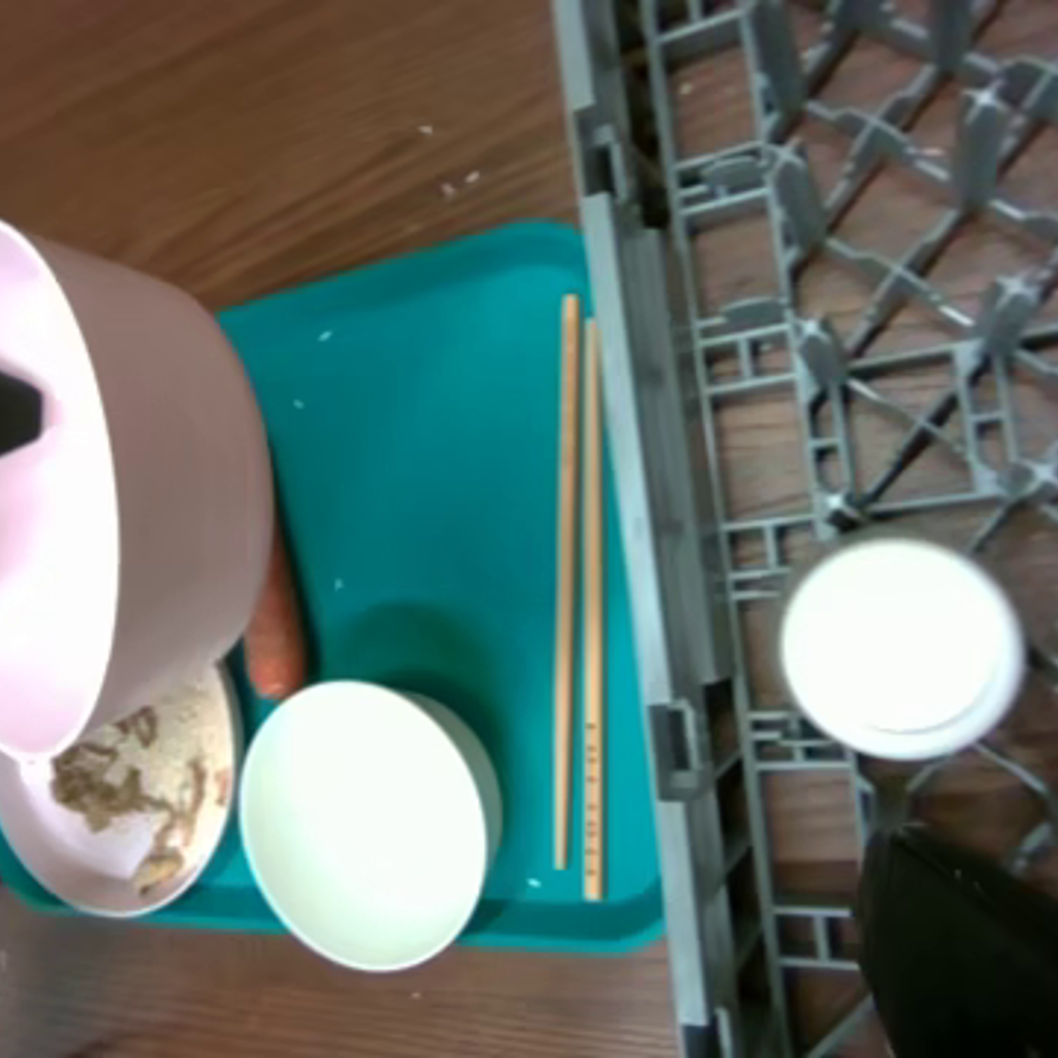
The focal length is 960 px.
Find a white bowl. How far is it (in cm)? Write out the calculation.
Position in the image: (368, 780)
Edge pixels: (321, 954), (407, 694)
Span in pixels = sqrt((407 - 321)**2 + (954 - 694)**2) = 274 px
Physical span ~ 11.9 cm
Depth = focal length * physical span / span in pixels = 960 * 11.9 / 274 = 41.7 cm
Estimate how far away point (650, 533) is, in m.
0.291
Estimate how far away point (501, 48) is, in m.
0.429
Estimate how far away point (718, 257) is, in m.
0.375
